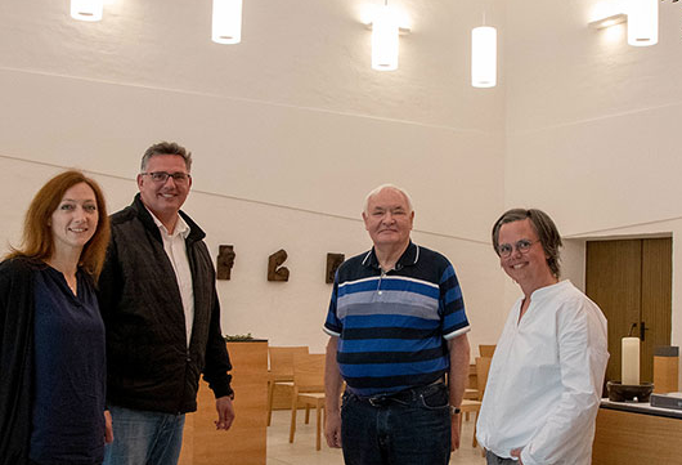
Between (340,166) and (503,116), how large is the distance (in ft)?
8.96

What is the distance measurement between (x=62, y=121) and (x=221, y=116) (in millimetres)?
1769

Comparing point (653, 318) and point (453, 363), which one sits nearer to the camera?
point (453, 363)

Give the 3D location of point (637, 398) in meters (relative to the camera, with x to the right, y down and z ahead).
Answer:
(0.86, 0.48, 2.58)

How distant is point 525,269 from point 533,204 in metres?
9.69

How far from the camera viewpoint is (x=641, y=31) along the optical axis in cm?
913

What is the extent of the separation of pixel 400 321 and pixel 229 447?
3884mm

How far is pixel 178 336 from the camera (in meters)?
3.06

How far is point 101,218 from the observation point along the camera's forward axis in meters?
2.58

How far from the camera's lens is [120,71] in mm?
9947

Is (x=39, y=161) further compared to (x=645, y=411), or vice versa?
(x=39, y=161)

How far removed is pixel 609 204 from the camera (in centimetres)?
1090

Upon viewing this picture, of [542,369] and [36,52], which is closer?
[542,369]

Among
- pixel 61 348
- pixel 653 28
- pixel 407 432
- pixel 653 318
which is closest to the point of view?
pixel 61 348

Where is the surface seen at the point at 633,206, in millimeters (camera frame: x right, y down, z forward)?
(3478, -306, 10601)

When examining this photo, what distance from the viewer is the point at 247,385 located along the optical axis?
264 inches

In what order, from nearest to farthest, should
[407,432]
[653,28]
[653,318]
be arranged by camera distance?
[407,432] < [653,28] < [653,318]

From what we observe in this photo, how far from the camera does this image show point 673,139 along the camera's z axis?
33.3ft

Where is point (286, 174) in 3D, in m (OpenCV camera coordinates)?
(-0.64, -0.68, 10.85)

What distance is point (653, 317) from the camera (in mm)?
10775

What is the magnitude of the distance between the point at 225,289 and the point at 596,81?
17.1 feet

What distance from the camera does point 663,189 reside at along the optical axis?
33.6 ft

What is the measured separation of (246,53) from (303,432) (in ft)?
14.7
